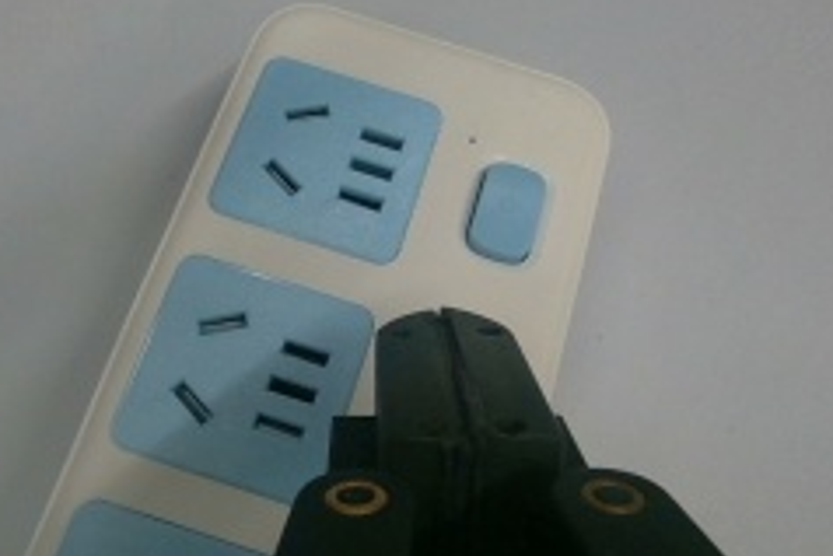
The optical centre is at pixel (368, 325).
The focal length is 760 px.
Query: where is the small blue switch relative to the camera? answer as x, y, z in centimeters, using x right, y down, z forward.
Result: [2.6, -2.4, 13.6]
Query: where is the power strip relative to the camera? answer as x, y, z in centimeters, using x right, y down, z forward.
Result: [0.4, -2.3, 13.5]
